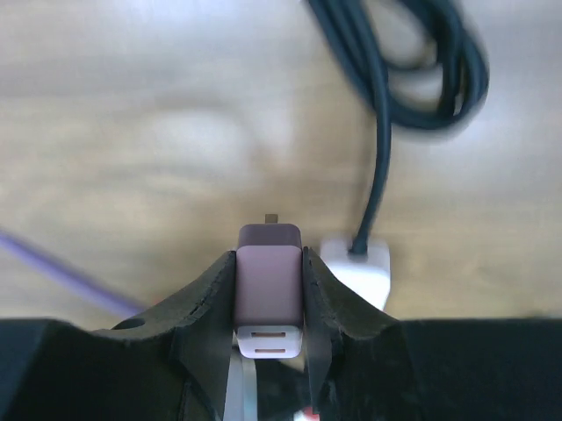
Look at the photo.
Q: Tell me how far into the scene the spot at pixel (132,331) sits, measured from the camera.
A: 68 millimetres.
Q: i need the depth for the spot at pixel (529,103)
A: 167 millimetres.
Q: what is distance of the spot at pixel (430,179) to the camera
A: 201 millimetres.
